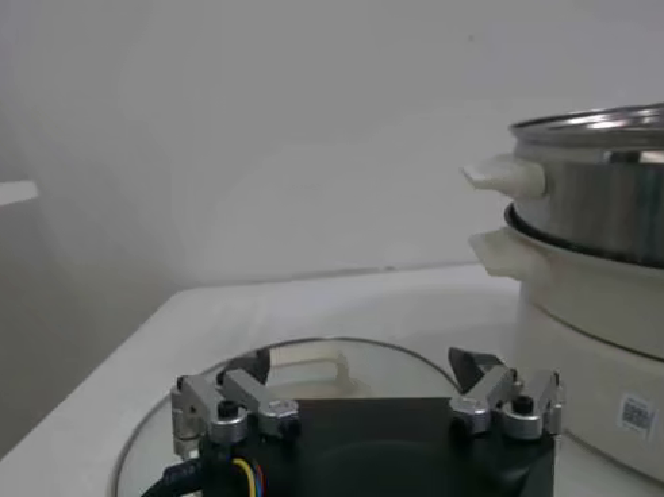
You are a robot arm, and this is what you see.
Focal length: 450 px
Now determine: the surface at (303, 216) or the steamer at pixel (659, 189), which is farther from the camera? The surface at (303, 216) sits farther back.
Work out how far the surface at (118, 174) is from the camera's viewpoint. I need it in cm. Somewhere near 68.2 cm.
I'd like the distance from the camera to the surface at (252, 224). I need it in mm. 695 mm.
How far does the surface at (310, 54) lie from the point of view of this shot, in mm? Depth: 615 mm.
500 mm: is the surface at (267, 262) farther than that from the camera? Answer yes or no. yes
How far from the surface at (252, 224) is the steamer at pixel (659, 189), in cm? About 55.7 cm, straight-line.
